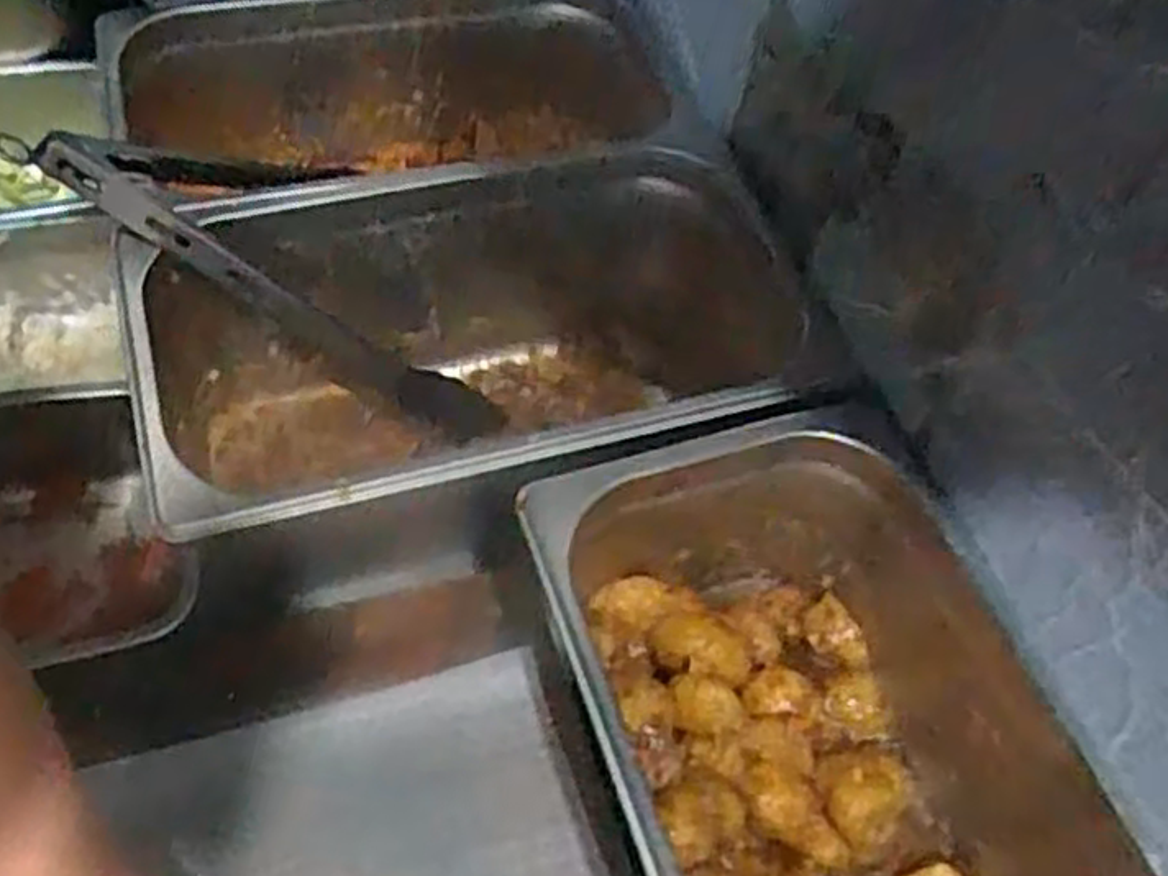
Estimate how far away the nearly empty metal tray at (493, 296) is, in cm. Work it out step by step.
Opposite edges: (131, 411), (785, 260)
Actual span: about 34.6 cm
Span in pixels = sqrt((785 - 131)^2 + (411 - 260)^2) = 671 px
Focal length: about 1110 px
Distance = focal length * actual span / span in pixels = 1110 * 34.6 / 671 = 57.2 cm
